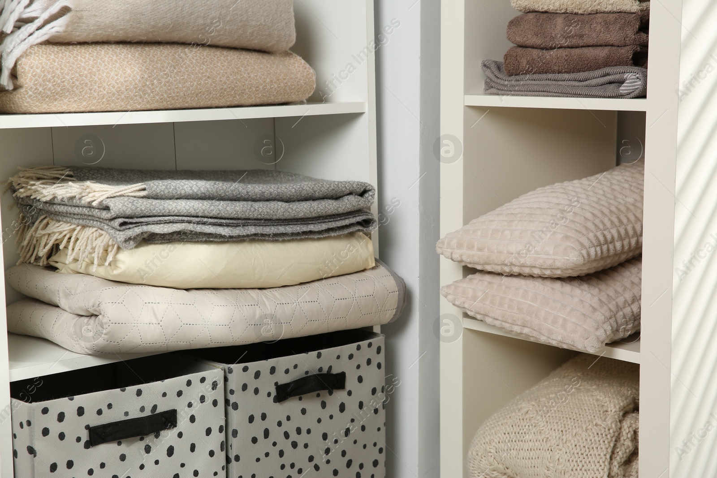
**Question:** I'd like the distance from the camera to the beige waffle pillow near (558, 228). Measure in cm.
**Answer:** Seen from the camera, the beige waffle pillow near (558, 228) lies at a depth of 165 cm.

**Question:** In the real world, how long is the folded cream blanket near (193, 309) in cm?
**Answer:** A ruler laid along the folded cream blanket near (193, 309) would read about 69 cm.

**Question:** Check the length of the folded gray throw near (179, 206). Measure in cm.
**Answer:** Along its longest axis, the folded gray throw near (179, 206) measures 63 cm.

